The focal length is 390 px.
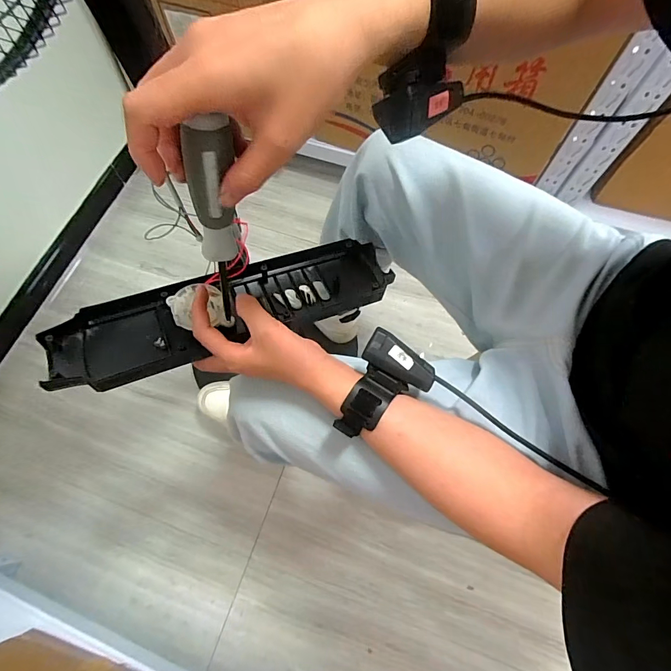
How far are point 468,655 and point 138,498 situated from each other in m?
0.786

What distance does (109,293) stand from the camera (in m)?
1.115

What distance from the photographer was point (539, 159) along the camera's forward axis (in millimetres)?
913

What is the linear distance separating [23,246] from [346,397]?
1.188m

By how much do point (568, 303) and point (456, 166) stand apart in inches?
8.68

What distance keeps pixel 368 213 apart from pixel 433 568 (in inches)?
29.59

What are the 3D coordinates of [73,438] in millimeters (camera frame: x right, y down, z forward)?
(-640, 253, 950)

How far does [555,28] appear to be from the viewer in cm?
28.0

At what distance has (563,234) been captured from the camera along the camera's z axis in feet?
1.487

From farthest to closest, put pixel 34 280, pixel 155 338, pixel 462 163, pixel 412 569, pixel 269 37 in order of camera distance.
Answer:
pixel 34 280 > pixel 412 569 > pixel 462 163 > pixel 155 338 > pixel 269 37

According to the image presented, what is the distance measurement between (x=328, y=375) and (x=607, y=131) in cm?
84.5

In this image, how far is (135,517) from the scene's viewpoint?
0.887 m

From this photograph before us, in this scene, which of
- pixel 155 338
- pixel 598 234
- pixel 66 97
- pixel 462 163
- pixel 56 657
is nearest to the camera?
pixel 155 338

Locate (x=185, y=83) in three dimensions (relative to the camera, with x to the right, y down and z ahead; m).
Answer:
(-0.071, -0.120, 0.185)

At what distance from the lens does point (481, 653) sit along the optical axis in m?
0.792

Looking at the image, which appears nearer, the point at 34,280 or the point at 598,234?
the point at 598,234

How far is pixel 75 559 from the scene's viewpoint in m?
0.854

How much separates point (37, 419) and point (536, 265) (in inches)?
45.48

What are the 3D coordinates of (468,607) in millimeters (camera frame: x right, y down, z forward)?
(277, 566, 810)

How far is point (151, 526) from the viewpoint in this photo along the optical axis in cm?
87.9

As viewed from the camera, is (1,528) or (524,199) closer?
(524,199)

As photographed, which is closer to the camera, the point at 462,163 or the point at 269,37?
the point at 269,37

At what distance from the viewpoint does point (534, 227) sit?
463 millimetres
